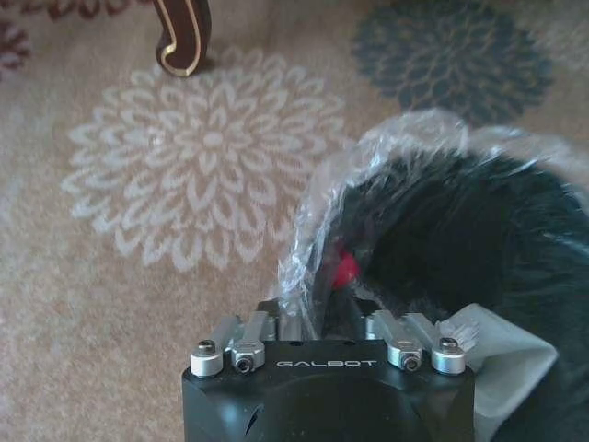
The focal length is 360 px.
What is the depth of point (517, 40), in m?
0.712
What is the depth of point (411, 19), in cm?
73.7
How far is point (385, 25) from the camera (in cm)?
72.8
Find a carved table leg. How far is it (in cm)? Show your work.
Location: (180, 51)
Opposite edges: (161, 38), (209, 38)
Apparent size = 209 - 161 = 48 px
Actual size ≈ 8.2 cm
Depth = focal length × actual size / apparent size = 360 × 8.2 / 48 = 61.5 cm
